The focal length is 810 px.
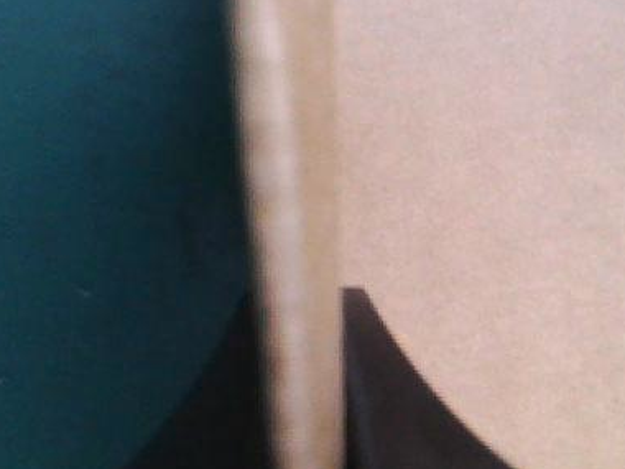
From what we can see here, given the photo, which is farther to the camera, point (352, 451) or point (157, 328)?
point (157, 328)

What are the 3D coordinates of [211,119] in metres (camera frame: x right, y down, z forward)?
(-0.021, -0.023, 0.163)

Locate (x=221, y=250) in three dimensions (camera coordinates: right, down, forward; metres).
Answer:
(-0.019, 0.003, 0.174)

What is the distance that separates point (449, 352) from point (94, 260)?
0.080 meters

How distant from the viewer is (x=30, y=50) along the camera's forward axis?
6.12 inches

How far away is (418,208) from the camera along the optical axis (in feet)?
0.568

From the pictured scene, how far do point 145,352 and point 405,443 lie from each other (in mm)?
112

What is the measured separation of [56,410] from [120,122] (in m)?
0.067

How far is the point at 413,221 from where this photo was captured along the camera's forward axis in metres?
0.174

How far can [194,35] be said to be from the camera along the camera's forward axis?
15.7cm

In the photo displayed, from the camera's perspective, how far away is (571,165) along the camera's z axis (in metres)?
0.173

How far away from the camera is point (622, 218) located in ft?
0.587

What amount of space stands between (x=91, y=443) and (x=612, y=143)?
0.131 meters

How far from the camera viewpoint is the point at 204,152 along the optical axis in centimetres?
16.6

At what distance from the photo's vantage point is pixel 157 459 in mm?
78

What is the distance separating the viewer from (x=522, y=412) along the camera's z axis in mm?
194

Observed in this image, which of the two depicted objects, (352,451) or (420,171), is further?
(420,171)

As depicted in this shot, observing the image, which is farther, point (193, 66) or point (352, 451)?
point (193, 66)

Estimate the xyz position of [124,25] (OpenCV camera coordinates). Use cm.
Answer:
(-3.7, -4.1, 15.5)

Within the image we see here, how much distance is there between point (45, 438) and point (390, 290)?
0.083 m

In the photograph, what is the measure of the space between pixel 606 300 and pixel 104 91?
118mm
